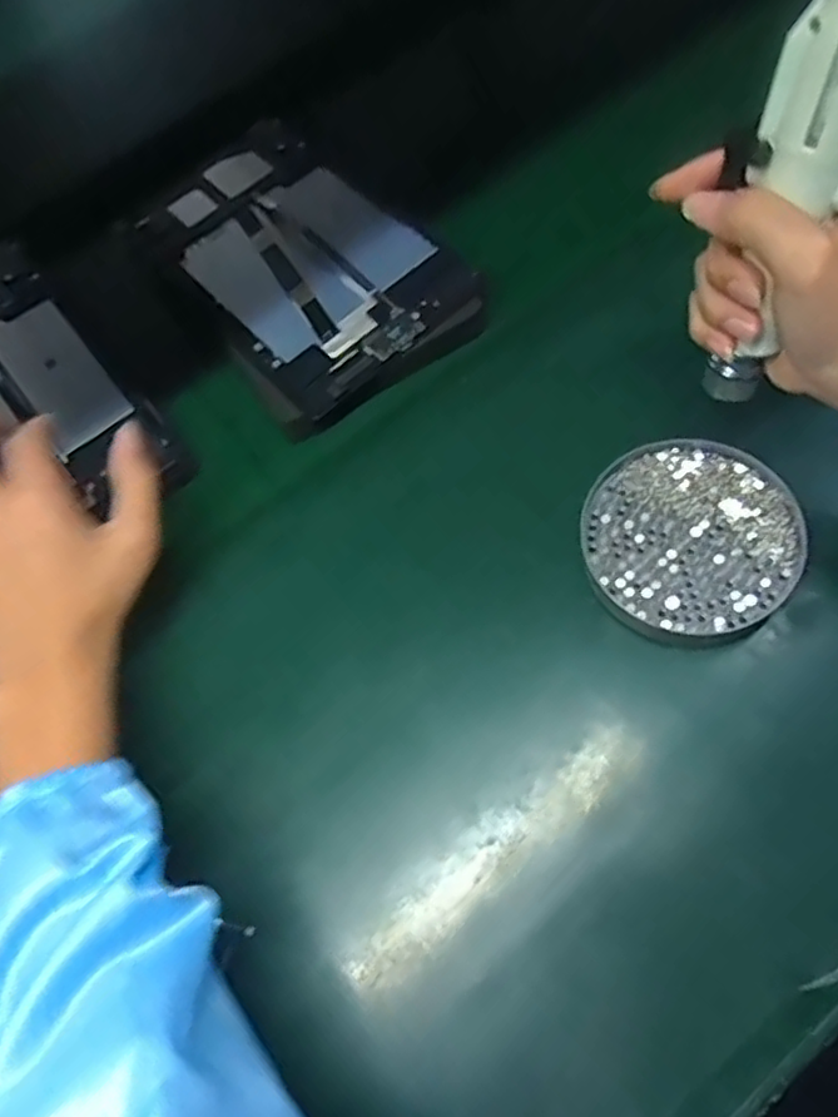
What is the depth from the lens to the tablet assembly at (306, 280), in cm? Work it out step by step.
Edge pixels: (219, 151), (402, 378)
True size across the line of sight ~ 20.0 cm
Apparent size = sqrt((402 - 219)**2 + (378 - 151)**2) = 292 px
Focal length ~ 760 px
Depth = focal length * true size / apparent size = 760 * 20.0 / 292 = 52.1 cm
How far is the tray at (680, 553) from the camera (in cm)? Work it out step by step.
Edge pixels: (578, 537), (808, 537)
True size across the line of sight ~ 12.6 cm
Apparent size = 808 - 578 = 230 px
Depth = focal length * true size / apparent size = 760 * 12.6 / 230 = 41.6 cm
